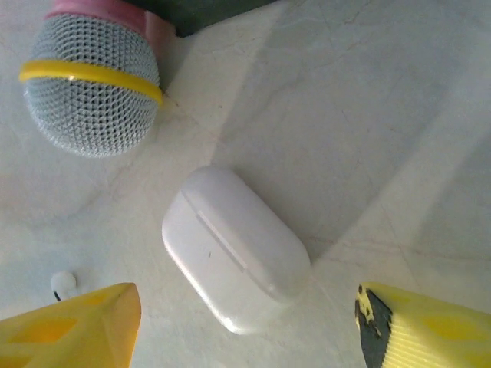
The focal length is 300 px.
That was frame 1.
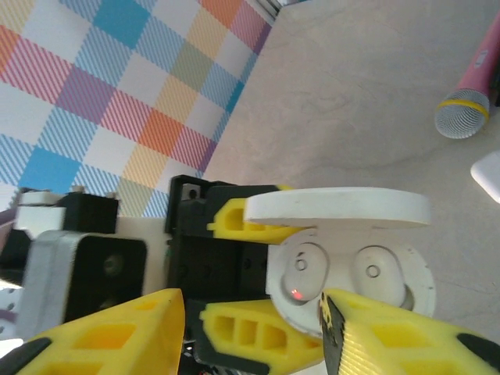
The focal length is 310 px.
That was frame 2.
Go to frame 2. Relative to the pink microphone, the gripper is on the left.
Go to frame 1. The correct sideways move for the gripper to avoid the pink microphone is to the right.
